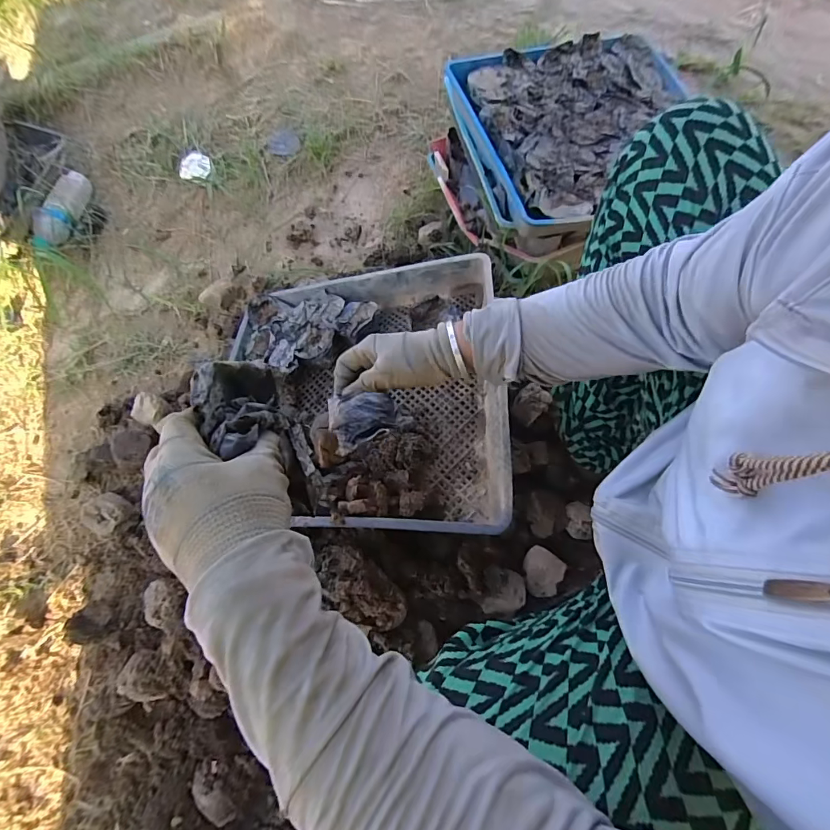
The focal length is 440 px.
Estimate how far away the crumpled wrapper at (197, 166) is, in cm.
108.5
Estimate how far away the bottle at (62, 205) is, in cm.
101.6
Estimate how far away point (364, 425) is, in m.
0.411
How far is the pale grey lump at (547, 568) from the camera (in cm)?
60.1
